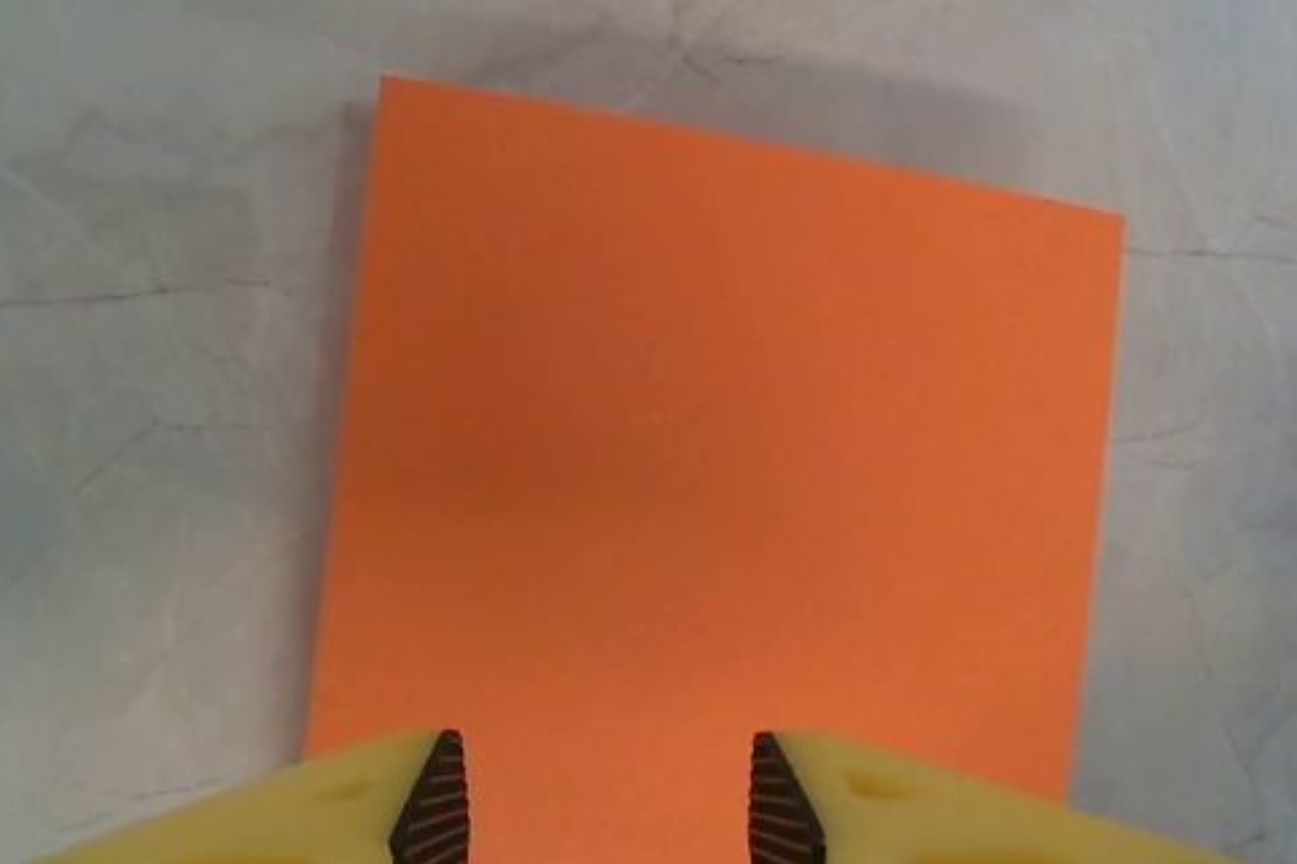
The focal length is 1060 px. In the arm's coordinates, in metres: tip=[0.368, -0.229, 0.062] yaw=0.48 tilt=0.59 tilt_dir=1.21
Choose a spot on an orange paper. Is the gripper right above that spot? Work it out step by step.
Orange paper: at (725, 437)
Spot straight below the gripper: (475, 669)
Offset right in the picture: about 0.030 m
Offset up in the picture: about 0.026 m
Picture right, in the arm's axes = (cos(yaw), sin(yaw)) = (cos(0.48), sin(0.48)) = (0.887, 0.462)
Picture up, in the arm's axes = (-sin(yaw), cos(yaw)) = (-0.462, 0.887)
Move = offset right * picture right + offset up * picture up = 0.030 * (0.887, 0.462) + 0.026 * (-0.462, 0.887) = (0.015, 0.037) m
New position = tip + move = (0.368, -0.229) + (0.015, 0.037) = (0.383, -0.192) m
Distance to move = sqrt(0.015^2 + 0.037^2) = 0.040 m
Lined up (within 0.02 m)? 0.040 >= 0.02, so no
